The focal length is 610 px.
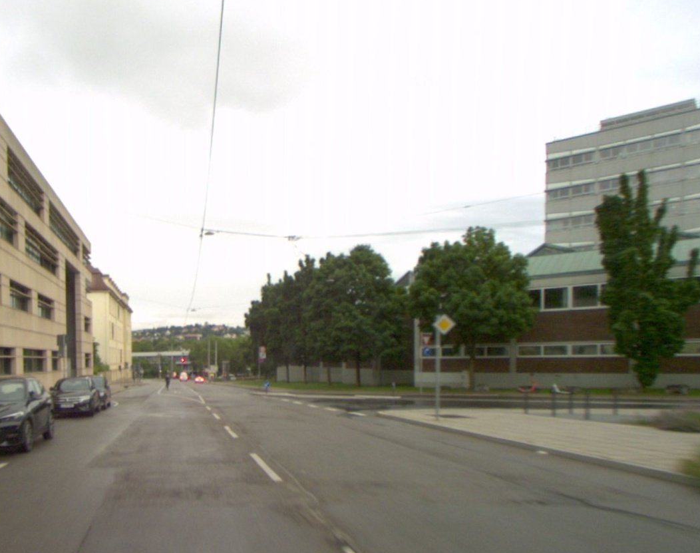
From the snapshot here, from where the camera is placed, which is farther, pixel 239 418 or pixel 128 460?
pixel 239 418

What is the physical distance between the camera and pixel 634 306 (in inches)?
1633

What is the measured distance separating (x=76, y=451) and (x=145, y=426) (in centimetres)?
531

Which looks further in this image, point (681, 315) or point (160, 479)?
point (681, 315)

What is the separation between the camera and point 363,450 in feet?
39.2

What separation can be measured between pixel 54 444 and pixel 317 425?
7.13m

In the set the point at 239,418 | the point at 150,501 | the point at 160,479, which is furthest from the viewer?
the point at 239,418

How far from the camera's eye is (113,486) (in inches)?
311

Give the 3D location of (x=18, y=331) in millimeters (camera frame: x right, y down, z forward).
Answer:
(-20425, 2958, 33850)

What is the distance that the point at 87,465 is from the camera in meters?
9.93

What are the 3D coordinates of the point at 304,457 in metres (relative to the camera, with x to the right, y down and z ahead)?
(-0.82, 3.14, 10.48)

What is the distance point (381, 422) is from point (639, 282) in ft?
89.0

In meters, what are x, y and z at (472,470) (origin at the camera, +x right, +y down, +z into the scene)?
(1.80, 3.06, 10.05)

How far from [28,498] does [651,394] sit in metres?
38.1

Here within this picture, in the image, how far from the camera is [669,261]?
134ft

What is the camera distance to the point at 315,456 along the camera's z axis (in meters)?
10.6

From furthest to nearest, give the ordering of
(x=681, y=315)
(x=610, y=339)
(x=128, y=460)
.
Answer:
(x=610, y=339), (x=681, y=315), (x=128, y=460)

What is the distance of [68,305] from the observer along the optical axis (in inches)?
2034

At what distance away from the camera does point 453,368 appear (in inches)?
2014

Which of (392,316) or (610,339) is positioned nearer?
(610,339)

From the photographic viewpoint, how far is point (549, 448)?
479 inches

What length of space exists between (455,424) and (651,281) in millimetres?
28202

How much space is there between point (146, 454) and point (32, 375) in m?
31.1
